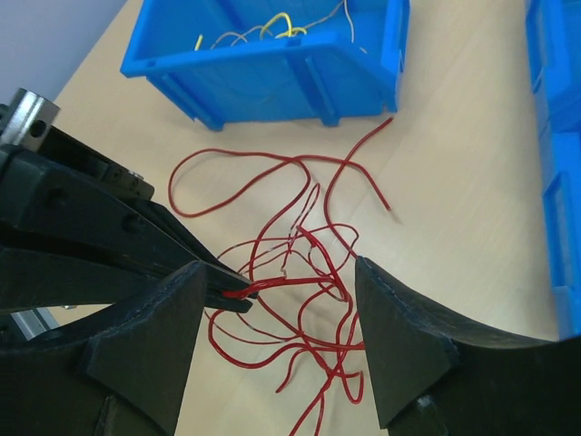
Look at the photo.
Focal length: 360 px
Compare the depth of the spot at (264,217) and the spot at (66,36); which is closer to the camera?
The spot at (264,217)
Work out how far the spot at (24,227) is from the camera's viewpoint. Answer in cm.
About 11.6cm
Measure how much further back the spot at (211,168) is relative to the spot at (525,42). Answer in cm.
About 8.6cm
which is nearer, the spot at (368,414) or the spot at (105,351)
The spot at (105,351)
